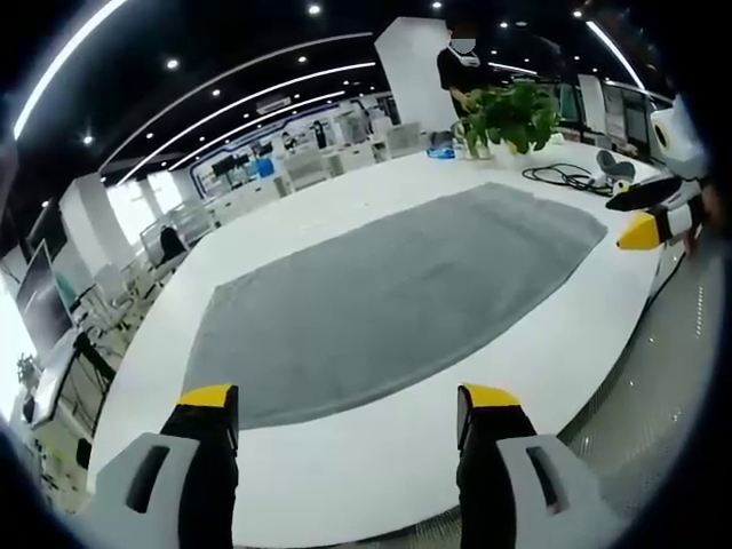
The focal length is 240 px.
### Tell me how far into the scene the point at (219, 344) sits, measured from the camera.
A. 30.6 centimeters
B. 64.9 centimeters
A.

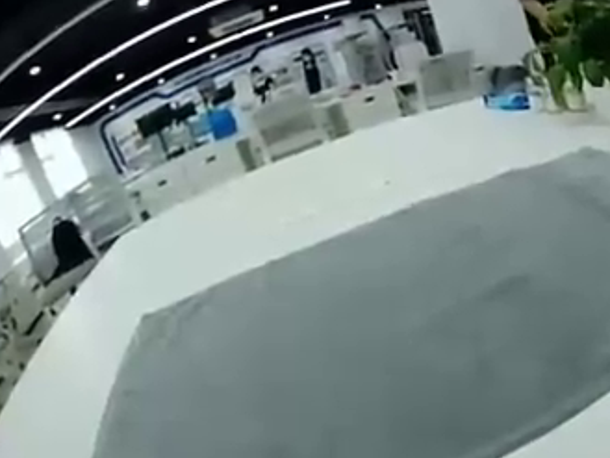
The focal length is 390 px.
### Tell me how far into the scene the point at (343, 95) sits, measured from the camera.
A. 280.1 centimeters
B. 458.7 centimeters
A.

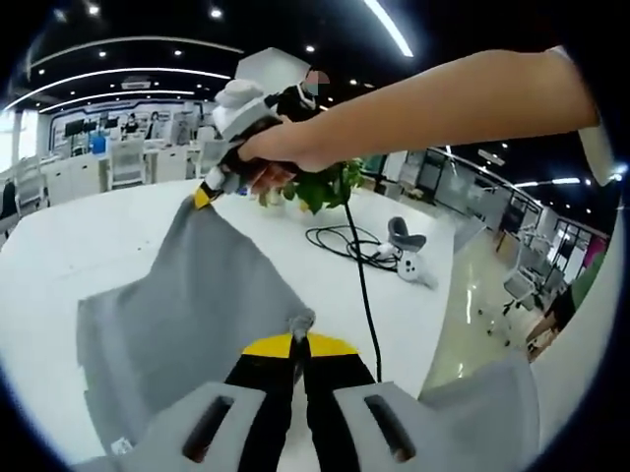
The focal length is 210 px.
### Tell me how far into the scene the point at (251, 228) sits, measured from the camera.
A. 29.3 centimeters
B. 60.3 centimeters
B.

